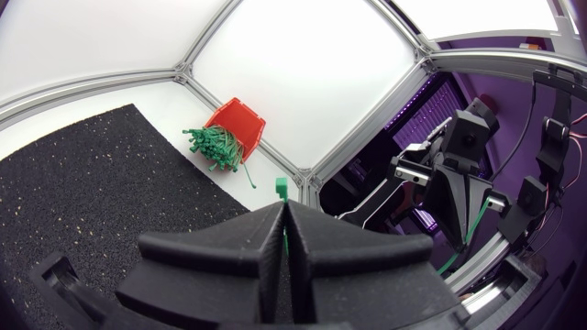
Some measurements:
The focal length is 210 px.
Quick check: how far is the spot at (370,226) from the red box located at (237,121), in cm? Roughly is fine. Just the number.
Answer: 123
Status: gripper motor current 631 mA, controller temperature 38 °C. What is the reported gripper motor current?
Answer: The reported gripper motor current is 631 mA.
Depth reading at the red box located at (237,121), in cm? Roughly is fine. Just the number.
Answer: 71
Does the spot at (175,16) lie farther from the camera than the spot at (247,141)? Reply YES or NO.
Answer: NO.
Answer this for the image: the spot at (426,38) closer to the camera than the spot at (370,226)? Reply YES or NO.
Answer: YES.
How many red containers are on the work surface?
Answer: There is one red container on the work surface.
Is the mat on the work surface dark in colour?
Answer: Yes, it is dark.
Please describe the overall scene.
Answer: The view looks over a pair of black gripper fingers into a workspace enclosed by white panels and metal framing. A red container with a bundle of green cable-like items spilling from it rests beside a dark speckled mat. To the right, another black robotic mechanism is visible against a purple-lit background.
